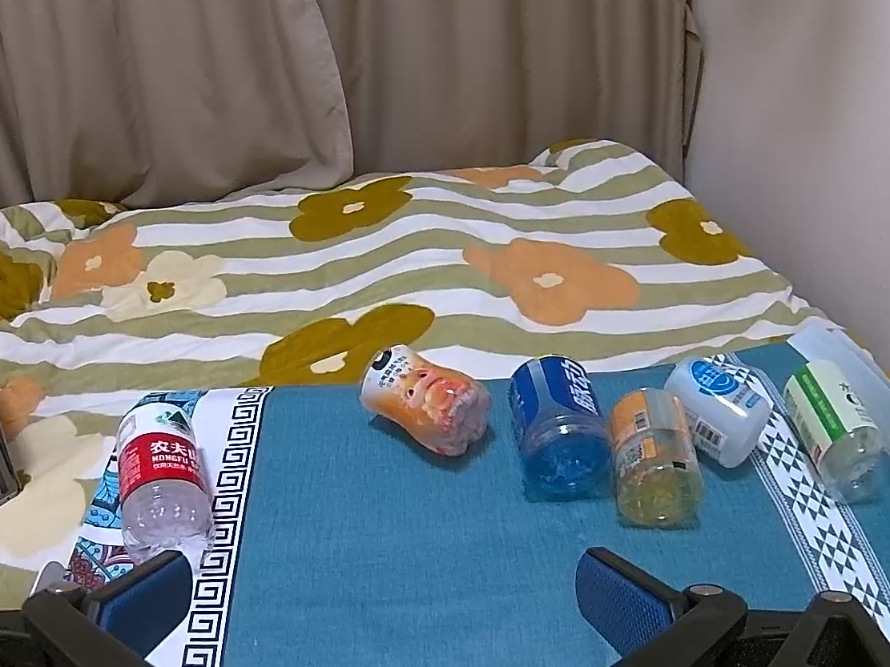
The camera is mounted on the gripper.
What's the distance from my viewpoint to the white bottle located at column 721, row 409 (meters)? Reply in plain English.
The white bottle located at column 721, row 409 is at a depth of 0.380 m.
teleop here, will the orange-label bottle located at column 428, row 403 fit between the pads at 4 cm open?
no
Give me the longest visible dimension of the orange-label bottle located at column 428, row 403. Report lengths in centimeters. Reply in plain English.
The real-world length of the orange-label bottle located at column 428, row 403 comes to approximately 9.8 cm.
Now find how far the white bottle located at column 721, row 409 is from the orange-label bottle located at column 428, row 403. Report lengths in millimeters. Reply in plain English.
The direct distance between the orange-label bottle located at column 428, row 403 and the white bottle located at column 721, row 409 works out to 214 mm.
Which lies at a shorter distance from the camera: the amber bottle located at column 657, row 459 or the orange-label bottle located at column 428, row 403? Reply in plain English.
Between the amber bottle located at column 657, row 459 and the orange-label bottle located at column 428, row 403, the one more in the foreground is the amber bottle.
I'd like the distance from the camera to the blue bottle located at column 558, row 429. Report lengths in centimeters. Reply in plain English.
The camera is separated from the blue bottle located at column 558, row 429 by 37.3 cm.
